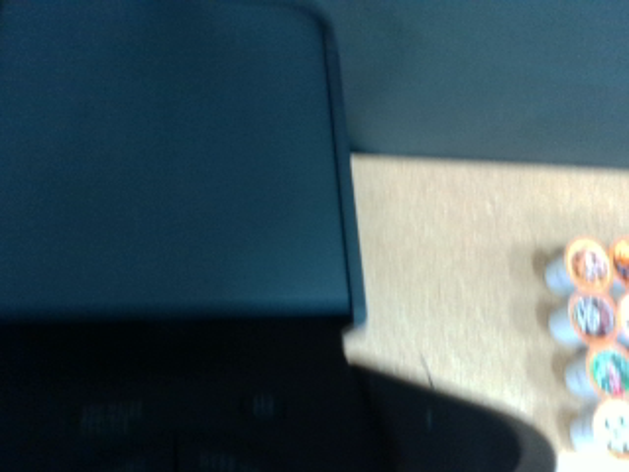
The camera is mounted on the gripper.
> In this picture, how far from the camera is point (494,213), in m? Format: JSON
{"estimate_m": 0.589}
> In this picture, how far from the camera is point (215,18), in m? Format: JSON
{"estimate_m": 0.213}
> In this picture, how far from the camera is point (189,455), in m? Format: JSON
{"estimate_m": 0.195}
